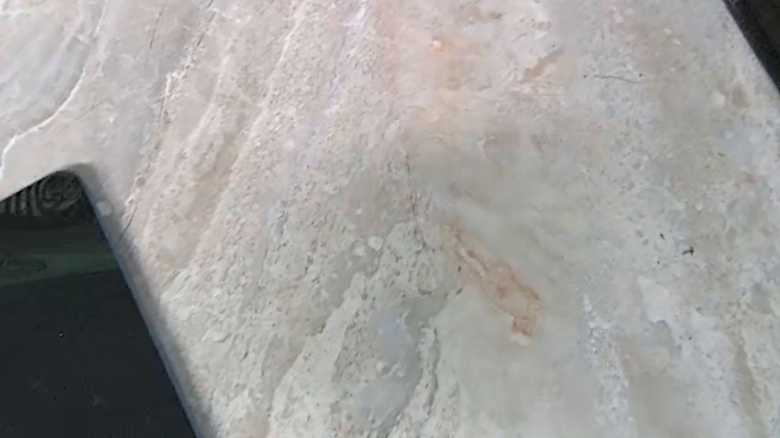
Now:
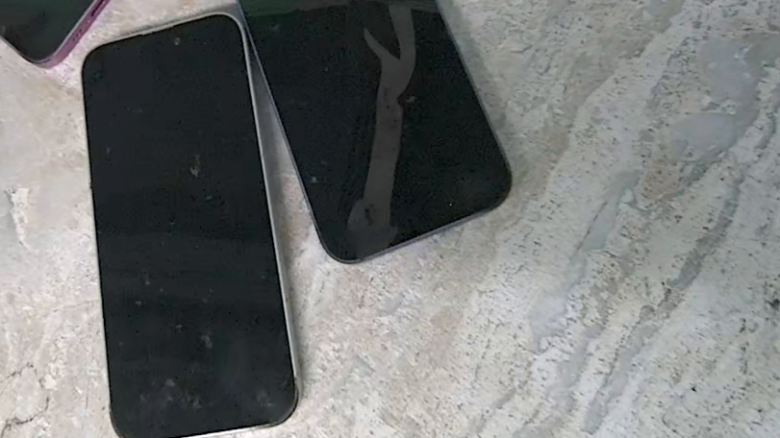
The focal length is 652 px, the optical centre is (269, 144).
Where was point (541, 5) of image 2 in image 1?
[236, 294]
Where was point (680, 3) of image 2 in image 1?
[349, 279]
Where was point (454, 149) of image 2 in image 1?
out of view
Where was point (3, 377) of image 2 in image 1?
out of view
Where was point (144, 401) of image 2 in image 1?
out of view
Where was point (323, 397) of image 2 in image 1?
out of view
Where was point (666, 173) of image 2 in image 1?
out of view
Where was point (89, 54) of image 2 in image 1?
out of view
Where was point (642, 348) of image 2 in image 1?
out of view
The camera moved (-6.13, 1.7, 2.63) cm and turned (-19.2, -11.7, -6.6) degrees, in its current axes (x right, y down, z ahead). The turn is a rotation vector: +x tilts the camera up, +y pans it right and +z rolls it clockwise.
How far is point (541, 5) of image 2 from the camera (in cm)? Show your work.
Same point in image 1: (236, 294)
Lens distortion: small, but non-square pixels can throw off triangulation
Depth: about 24.4 cm
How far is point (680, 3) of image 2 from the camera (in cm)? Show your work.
Same point in image 1: (349, 279)
Lens distortion: small, but non-square pixels can throw off triangulation
Depth: about 23.3 cm
